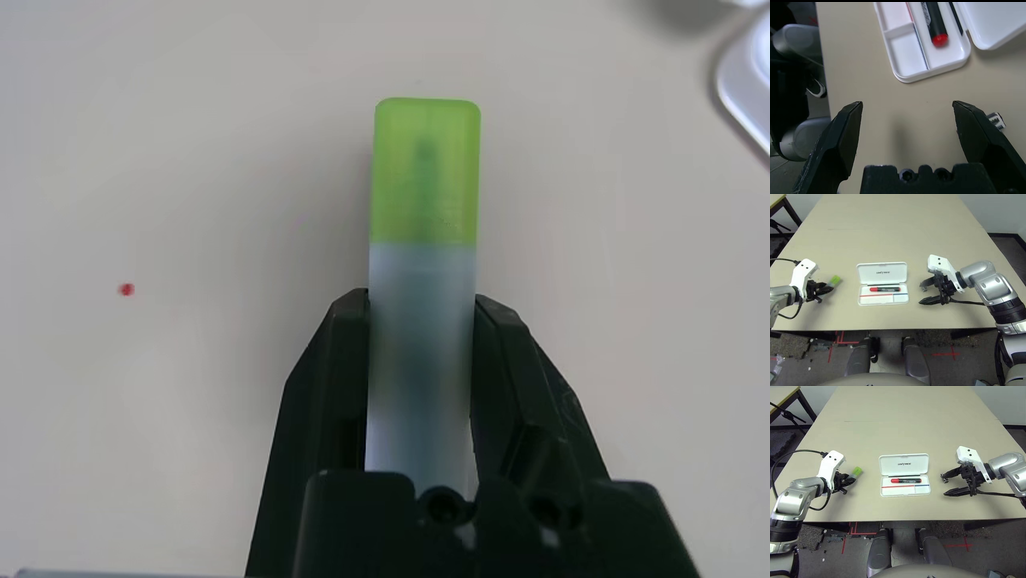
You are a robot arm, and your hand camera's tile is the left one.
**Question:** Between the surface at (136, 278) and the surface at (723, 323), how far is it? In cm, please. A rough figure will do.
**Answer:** Roughly 18cm.

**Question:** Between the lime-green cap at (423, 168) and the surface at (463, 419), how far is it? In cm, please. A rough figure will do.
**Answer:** Roughly 6cm.

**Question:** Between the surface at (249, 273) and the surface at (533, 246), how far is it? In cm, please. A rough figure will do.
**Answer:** Roughly 9cm.

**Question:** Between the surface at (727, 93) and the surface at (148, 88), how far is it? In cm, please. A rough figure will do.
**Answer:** Roughly 18cm.

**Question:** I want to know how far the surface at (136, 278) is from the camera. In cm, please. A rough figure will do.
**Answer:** Roughly 15cm.

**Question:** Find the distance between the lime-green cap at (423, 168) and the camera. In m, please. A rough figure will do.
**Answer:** Roughly 0.11m.

